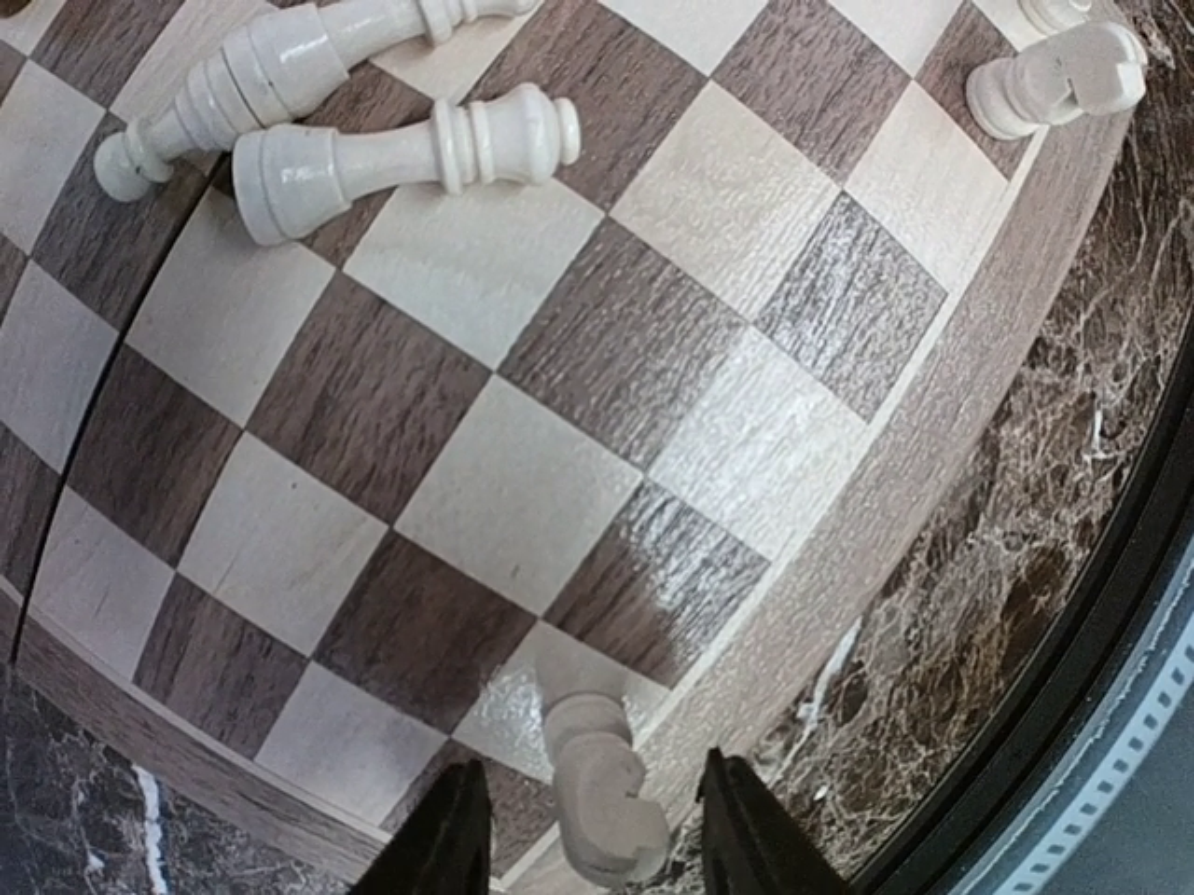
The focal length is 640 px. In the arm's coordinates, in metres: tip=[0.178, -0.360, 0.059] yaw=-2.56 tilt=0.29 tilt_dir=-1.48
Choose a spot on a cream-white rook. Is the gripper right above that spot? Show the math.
Cream-white rook: at (607, 804)
Where the gripper would land: (595, 789)
Error right in the picture ≈ 0.000 m
Error up in the picture ≈ 0.002 m
Picture right, in the arm's axes = (cos(yaw), sin(yaw)) = (cos(-2.56), sin(-2.56)) = (-0.836, -0.549)
Picture up, in the arm's axes = (-sin(yaw), cos(yaw)) = (0.549, -0.836)
Move = error right * picture right + error up * picture up = 0.000 * (-0.836, -0.549) + 0.002 * (0.549, -0.836) = (0.001, -0.002) m
New position = tip + move = (0.178, -0.360) + (0.001, -0.002) = (0.179, -0.362) m
Length of the move = sqrt(0.001^2 + (-0.002)^2) = 0.002 m
Lined up (within 0.02 m)? 0.002 < 0.02, so yes
